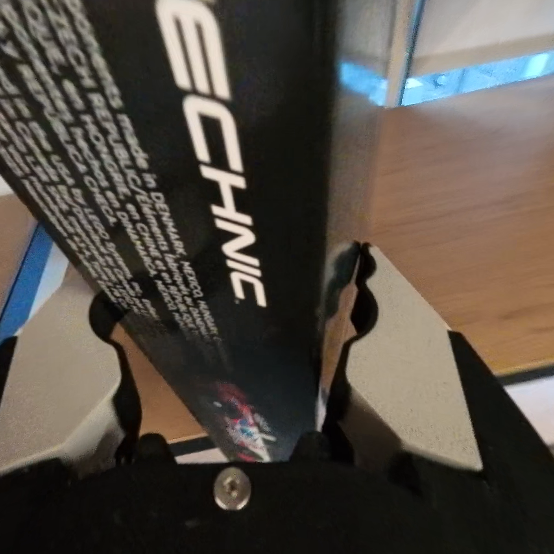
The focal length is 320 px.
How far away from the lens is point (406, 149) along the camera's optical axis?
0.639 m

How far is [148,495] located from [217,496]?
1.1 centimetres

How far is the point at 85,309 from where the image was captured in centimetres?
8.6

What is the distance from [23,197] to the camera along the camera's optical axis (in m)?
0.067

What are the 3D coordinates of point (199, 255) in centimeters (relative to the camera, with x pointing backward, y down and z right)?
(-6.9, -0.5, -1.8)

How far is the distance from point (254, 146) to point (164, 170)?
0.018 metres

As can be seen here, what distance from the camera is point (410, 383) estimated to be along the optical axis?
7.6 cm

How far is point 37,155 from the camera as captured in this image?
0.057 m

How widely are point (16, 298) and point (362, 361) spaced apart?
60.6cm

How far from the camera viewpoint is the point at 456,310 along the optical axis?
409mm

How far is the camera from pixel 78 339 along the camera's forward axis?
0.253ft

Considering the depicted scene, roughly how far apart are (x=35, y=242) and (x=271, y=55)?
2.328 ft

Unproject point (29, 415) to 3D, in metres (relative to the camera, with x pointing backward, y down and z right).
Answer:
(-0.060, 0.028, -0.051)

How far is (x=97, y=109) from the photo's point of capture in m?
0.048

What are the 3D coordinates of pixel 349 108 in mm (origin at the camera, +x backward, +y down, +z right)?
(-54, -28, 11)

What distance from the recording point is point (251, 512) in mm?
49
